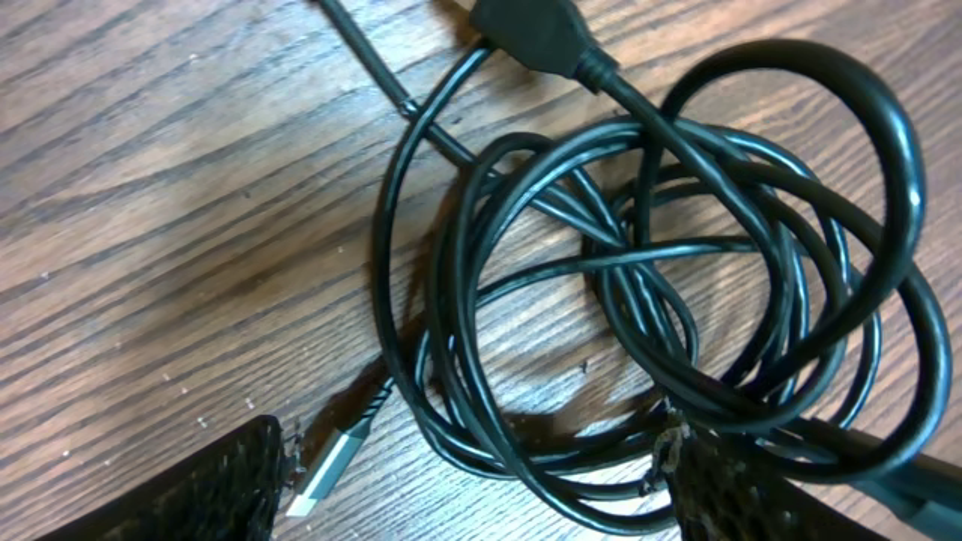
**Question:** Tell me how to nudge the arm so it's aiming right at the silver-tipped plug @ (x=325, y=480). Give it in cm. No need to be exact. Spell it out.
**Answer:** four centimetres to the left and four centimetres down

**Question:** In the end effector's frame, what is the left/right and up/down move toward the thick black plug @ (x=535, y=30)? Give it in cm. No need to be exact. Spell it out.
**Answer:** one centimetre to the right and seven centimetres up

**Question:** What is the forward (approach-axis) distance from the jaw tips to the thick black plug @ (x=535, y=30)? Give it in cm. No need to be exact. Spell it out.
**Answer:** five centimetres

